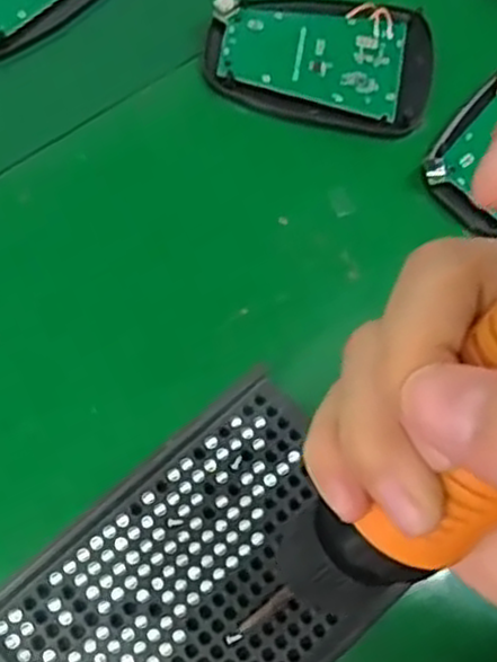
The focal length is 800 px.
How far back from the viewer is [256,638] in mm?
258

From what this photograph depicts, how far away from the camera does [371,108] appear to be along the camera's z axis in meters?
0.360

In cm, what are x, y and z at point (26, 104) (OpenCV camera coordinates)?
(-9.8, -9.8, 35.8)

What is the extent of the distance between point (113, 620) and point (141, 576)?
1.7cm

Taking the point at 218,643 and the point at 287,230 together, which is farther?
the point at 287,230

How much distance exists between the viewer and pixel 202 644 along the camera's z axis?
255mm

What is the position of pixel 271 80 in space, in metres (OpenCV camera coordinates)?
(0.008, -0.105, 0.363)

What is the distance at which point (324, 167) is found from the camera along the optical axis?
348 mm

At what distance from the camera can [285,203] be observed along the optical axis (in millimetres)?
342

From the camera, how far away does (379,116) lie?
1.177 ft

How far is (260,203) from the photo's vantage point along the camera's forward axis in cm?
34.1

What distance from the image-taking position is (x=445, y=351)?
5.88 inches

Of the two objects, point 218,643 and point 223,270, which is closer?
point 218,643

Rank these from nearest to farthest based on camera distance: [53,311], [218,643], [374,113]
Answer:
[218,643] → [53,311] → [374,113]

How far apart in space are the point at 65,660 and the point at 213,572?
57mm

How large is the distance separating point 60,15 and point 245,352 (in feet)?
0.593

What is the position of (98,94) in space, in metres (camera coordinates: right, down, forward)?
(-0.066, -0.102, 0.359)

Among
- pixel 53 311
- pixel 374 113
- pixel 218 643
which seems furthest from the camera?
pixel 374 113

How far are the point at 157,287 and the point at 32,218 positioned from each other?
58 millimetres

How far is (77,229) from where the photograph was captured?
32.8 cm

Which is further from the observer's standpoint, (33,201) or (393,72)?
(393,72)

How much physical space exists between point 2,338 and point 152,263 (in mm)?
67

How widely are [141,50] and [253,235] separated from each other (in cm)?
10.1
